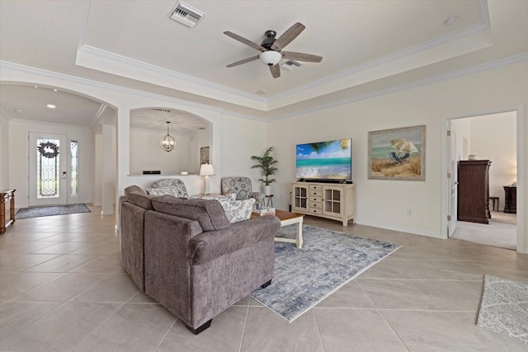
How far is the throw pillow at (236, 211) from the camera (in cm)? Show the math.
Endpoints: (218, 200), (255, 200)
Actual span ≈ 32.2 cm
Apparent span = 255 - 218 = 37 px
Focal length ≈ 240 px
Distance from the camera = focal length · actual span / apparent span = 240 · 32.2 / 37 = 208.9 cm
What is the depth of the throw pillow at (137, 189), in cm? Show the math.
Endpoints: (124, 191), (145, 191)
Actual span ≈ 27.9 cm
Apparent span = 145 - 124 = 21 px
Distance from the camera = focal length · actual span / apparent span = 240 · 27.9 / 21 = 318.9 cm
